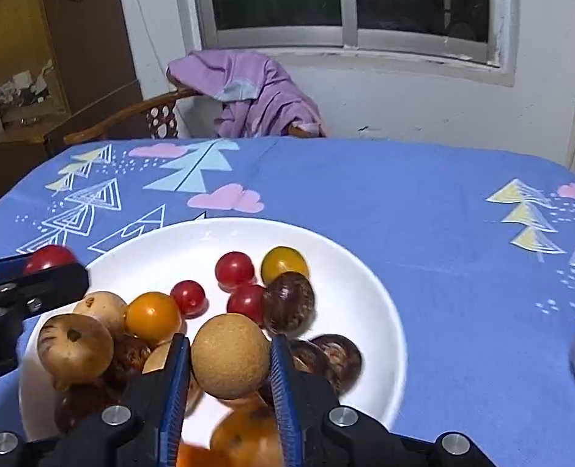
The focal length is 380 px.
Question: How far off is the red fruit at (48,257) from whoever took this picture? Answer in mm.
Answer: 151

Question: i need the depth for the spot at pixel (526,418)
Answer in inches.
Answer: 7.8

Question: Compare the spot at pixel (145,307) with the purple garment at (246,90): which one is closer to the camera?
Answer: spot at pixel (145,307)

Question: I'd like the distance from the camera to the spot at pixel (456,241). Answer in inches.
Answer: 13.6

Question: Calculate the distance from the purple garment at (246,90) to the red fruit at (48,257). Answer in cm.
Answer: 91.3

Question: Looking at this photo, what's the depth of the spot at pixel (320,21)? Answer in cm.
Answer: 121.7

